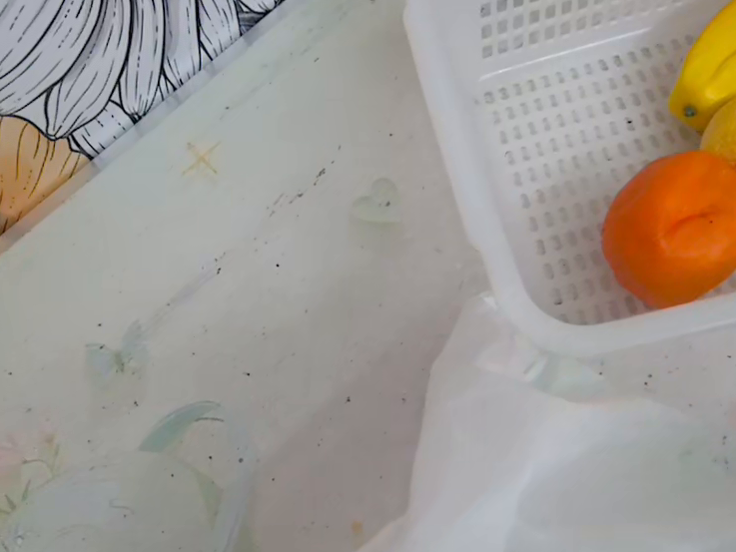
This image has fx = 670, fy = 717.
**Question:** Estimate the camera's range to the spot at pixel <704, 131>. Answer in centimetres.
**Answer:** Seen from the camera, the spot at pixel <704, 131> lies at a depth of 39.6 cm.

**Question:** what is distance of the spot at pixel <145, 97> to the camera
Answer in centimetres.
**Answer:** The spot at pixel <145, 97> sits 53.2 cm from the camera.

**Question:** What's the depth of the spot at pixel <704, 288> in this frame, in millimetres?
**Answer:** The spot at pixel <704, 288> sits 352 mm from the camera.

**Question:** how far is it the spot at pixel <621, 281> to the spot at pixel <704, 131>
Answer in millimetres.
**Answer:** Measured point to point, the spot at pixel <621, 281> and the spot at pixel <704, 131> are 96 mm apart.

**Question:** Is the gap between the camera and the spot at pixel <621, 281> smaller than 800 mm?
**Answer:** Yep.

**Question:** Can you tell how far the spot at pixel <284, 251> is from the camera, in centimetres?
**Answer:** From the lens, the spot at pixel <284, 251> is about 45.3 cm away.

